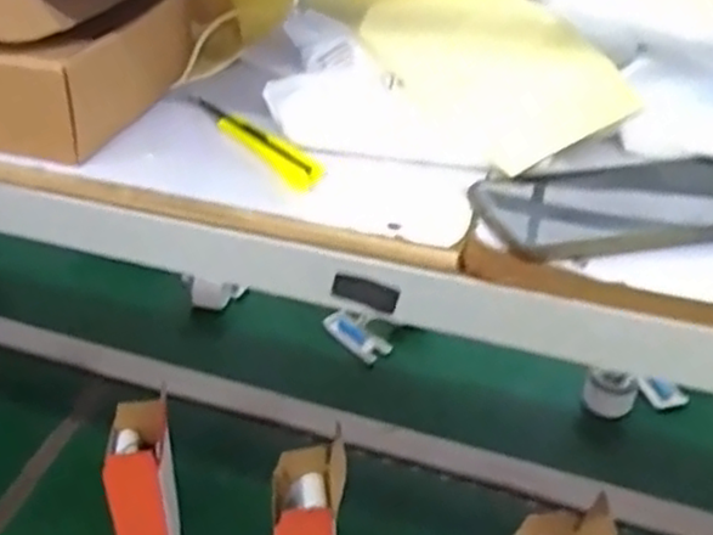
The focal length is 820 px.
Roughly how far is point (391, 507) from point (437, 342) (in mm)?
265

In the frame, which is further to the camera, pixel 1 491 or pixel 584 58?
pixel 1 491

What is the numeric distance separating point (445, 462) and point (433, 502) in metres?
0.091

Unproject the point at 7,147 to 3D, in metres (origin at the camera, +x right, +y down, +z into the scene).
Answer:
(-0.238, -0.081, 0.530)

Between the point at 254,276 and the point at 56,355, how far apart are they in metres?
0.757

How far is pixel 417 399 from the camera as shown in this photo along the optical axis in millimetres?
1218

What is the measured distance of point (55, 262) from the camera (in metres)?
1.360

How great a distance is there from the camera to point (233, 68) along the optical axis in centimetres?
66.0

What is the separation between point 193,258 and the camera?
0.524 meters

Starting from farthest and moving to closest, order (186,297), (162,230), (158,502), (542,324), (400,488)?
1. (186,297)
2. (400,488)
3. (158,502)
4. (162,230)
5. (542,324)

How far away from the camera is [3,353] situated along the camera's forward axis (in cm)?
117.4

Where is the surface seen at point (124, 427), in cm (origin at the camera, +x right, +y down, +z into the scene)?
(-24.4, 16.7, 83.9)

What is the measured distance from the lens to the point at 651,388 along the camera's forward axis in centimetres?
113.7

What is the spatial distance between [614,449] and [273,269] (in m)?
0.829

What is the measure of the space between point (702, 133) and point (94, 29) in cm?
39.9

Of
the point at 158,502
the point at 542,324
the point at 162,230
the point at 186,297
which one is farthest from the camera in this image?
the point at 186,297

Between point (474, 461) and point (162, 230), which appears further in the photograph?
point (474, 461)

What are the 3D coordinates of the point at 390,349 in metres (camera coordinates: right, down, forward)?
(0.043, 0.117, 1.194)

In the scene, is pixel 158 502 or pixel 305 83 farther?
pixel 158 502

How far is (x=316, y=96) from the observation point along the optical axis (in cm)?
55.4

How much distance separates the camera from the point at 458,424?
4.053 ft

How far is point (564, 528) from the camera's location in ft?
2.490

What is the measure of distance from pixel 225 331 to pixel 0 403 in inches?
14.03
